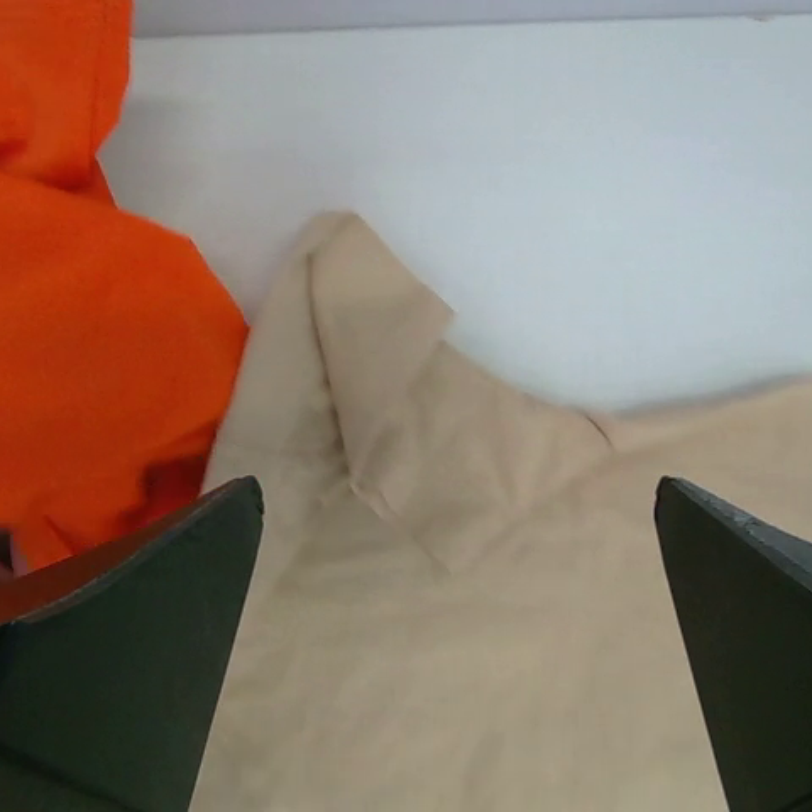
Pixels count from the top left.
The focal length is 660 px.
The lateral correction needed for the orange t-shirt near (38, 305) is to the left.
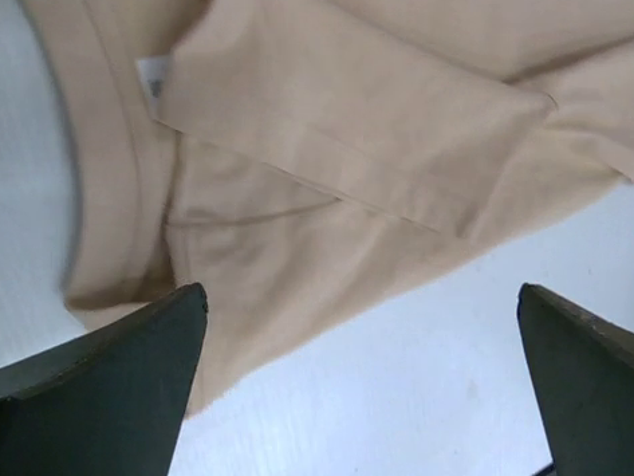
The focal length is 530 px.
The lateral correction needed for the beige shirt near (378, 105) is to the right.
